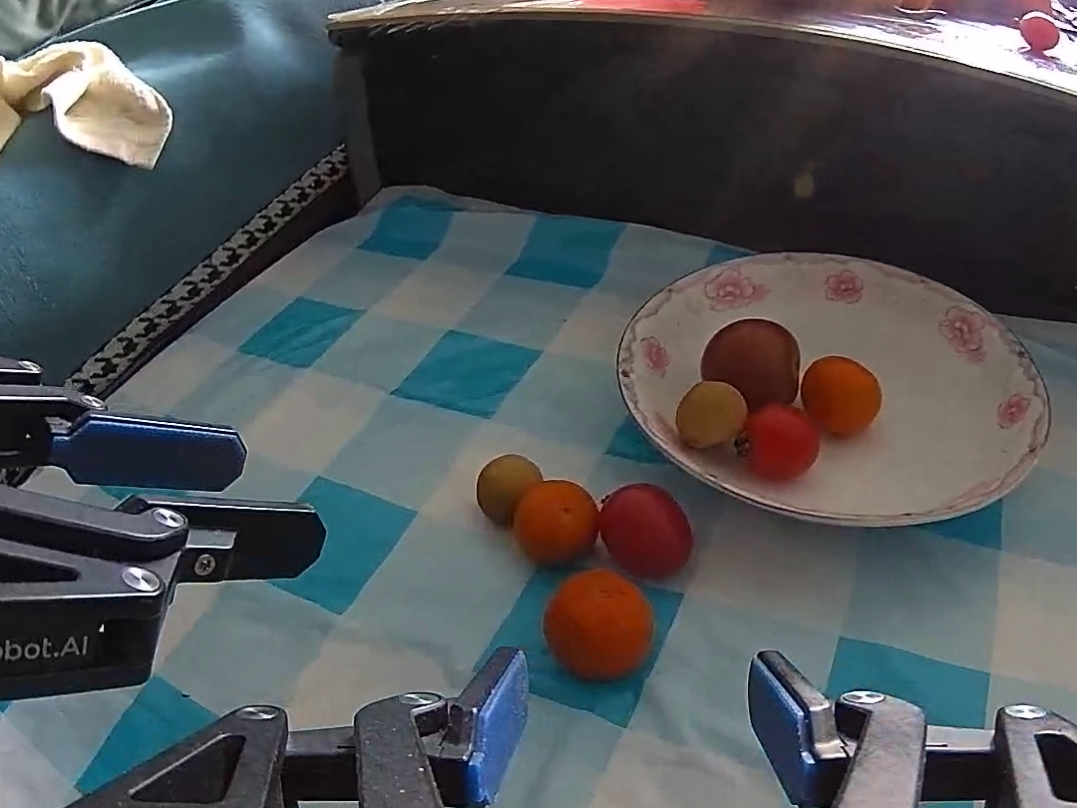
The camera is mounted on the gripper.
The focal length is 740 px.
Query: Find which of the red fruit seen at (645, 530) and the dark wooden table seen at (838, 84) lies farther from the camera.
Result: the dark wooden table
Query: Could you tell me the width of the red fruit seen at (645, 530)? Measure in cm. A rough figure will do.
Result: roughly 3 centimetres
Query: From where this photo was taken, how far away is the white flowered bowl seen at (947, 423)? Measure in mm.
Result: roughly 298 millimetres
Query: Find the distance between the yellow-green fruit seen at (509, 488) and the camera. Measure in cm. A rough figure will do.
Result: roughly 27 centimetres
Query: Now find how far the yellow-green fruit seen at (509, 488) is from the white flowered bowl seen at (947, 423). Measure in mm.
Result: roughly 185 millimetres
